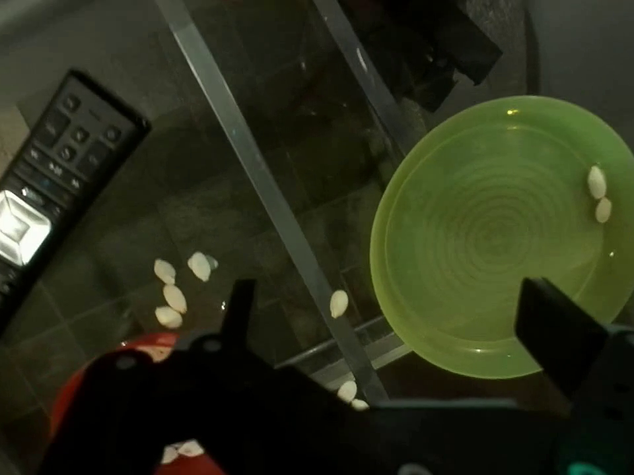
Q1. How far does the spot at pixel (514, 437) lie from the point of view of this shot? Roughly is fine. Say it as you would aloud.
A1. nine centimetres

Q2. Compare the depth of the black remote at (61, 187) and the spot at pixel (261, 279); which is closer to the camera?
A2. the black remote at (61, 187)

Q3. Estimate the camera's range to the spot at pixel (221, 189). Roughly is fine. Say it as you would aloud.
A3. thirty-three centimetres

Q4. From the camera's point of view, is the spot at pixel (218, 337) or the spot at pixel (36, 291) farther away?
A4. the spot at pixel (36, 291)

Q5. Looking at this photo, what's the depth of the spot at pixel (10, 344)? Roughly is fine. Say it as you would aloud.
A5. thirty-three centimetres

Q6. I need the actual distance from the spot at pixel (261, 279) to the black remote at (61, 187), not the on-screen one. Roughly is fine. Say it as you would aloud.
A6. fourteen centimetres

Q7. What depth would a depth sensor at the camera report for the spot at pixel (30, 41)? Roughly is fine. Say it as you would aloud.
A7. thirty-one centimetres

